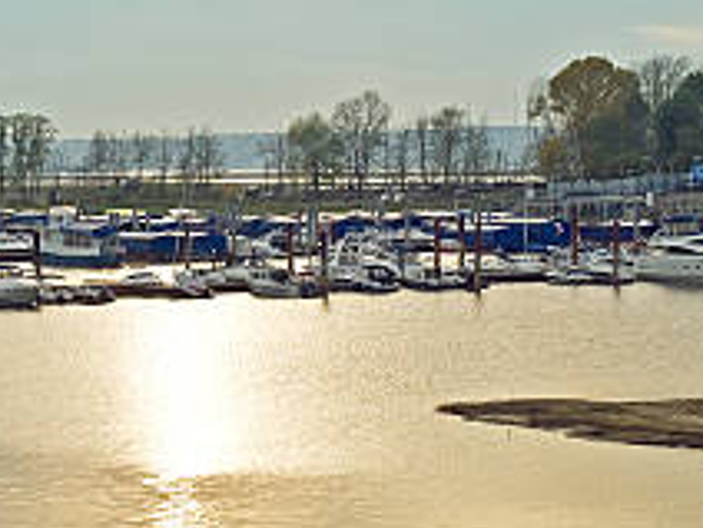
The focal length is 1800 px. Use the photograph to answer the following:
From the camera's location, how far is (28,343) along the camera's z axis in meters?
67.0

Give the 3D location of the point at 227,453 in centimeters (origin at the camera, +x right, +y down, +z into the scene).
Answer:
(-287, 438, 4159)

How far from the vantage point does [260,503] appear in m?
35.0

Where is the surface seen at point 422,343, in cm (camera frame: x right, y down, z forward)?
(259, 296, 6780)

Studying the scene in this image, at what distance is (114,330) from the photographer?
72939 mm

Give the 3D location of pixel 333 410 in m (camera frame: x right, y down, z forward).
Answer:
(-0.51, 3.95, 49.09)

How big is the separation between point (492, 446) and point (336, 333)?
3010cm

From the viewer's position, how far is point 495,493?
36.2 metres

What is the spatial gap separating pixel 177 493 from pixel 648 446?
1152 cm

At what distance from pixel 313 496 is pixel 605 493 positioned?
18.6ft

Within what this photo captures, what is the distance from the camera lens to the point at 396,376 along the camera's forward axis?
56.9 m

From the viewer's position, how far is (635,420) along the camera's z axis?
44.4 metres

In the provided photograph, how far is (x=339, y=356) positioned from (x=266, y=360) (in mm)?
2657

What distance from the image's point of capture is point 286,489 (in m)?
36.6

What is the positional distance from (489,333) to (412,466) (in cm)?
3258

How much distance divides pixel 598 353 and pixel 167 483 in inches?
1175

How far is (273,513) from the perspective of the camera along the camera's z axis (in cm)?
3399

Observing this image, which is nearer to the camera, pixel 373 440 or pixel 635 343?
pixel 373 440

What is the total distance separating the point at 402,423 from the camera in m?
46.3
